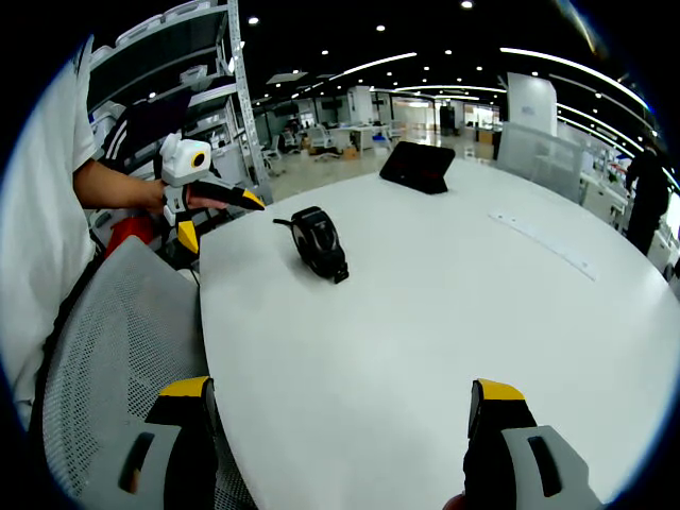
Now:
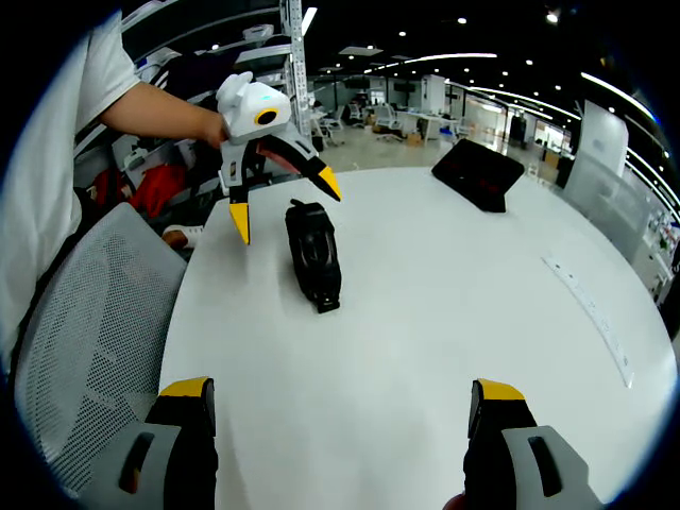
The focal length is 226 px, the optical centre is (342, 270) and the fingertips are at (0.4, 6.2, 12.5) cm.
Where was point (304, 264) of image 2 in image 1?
[318, 248]
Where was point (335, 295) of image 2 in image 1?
[344, 266]
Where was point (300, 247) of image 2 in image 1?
[313, 236]
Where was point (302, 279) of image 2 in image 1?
[315, 263]
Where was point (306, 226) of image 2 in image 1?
[308, 224]
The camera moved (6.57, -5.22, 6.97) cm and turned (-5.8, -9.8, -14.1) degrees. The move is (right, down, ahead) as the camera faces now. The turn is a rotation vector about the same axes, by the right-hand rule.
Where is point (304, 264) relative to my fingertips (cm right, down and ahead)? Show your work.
Same point in image 1: (318, 248)
Lens distortion: small
Corrected for the turn = (318, 248) rotated by (5.8, 9.8, 14.1) degrees = (365, 224)
Shift in x = 365 - 304 = 61 px
Pixels from centre = 365 - 342 = 23 px
Depth = (focal length * move right - pixels from centre * move ahead) / shift = (226 * 6.57 - 23 * 6.97) / 61 = (1484.82 - 160.31) / 61 = 1324.51 / 61 = 21.7 cm
Right of the camera = (x - centre x) * depth / focal length = (304 - 342) * 21.7 / 226 = -3.6 cm
Down from the camera = (y - centre y) * depth / focal length = (264 - 270) * 21.7 / 226 = -0.6 cm
From the fingertips = (right, down, depth) - fingertips = (-3.6, -0.6, 21.7) - (0.4, 6.2, 12.5) = (-4.0, -6.8, 9.2) cm
Between the fingers? no
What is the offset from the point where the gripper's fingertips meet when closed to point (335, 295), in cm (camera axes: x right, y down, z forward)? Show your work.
Same point in image 1: (344, 266)
Lens distortion: small
Corrected for the turn = (344, 266) rotated by (5.8, 9.8, 14.1) degrees = (387, 248)
Shift in x = 387 - 335 = 52 px
Pixels from centre = 387 - 342 = 45 px
Depth = (focal length * move right - pixels from centre * move ahead) / shift = (226 * 6.57 - 45 * 6.97) / 52 = (1484.82 - 313.65) / 52 = 1171.17 / 52 = 22.5 cm
Right of the camera = (x - centre x) * depth / focal length = (335 - 342) * 22.5 / 226 = -0.7 cm
Down from the camera = (y - centre y) * depth / focal length = (295 - 270) * 22.5 / 226 = 2.5 cm
From the fingertips = (right, down, depth) - fingertips = (-0.7, 2.5, 22.5) - (0.4, 6.2, 12.5) = (-1.1, -3.7, 10.0) cm
Between the fingers? no
